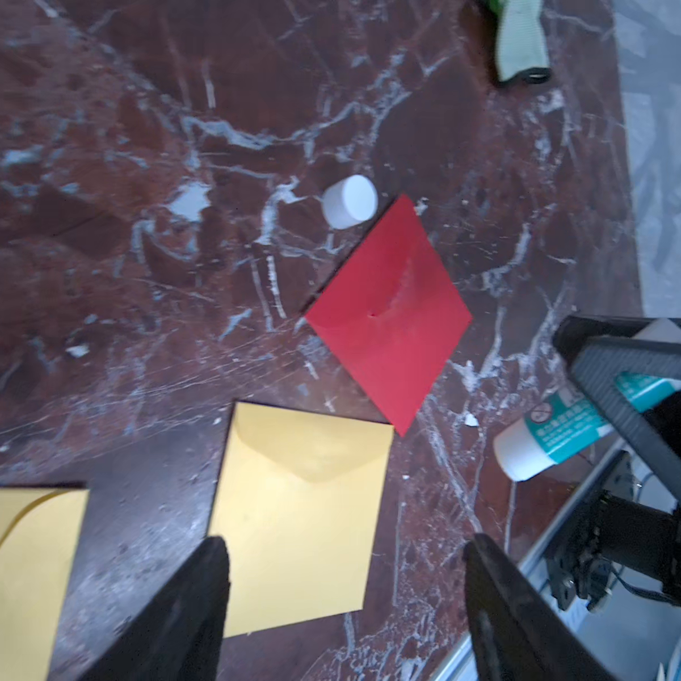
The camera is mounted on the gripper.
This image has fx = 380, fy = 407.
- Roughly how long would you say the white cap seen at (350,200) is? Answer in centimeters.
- 3.2 centimeters.
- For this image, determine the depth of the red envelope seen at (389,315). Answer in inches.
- 9.8 inches.
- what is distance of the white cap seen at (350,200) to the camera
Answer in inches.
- 8.2 inches.
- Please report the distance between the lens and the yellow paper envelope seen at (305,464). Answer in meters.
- 0.216 meters.
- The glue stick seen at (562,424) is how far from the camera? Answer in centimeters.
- 15.6 centimeters.
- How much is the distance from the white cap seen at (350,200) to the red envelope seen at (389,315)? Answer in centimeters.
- 7.4 centimeters.
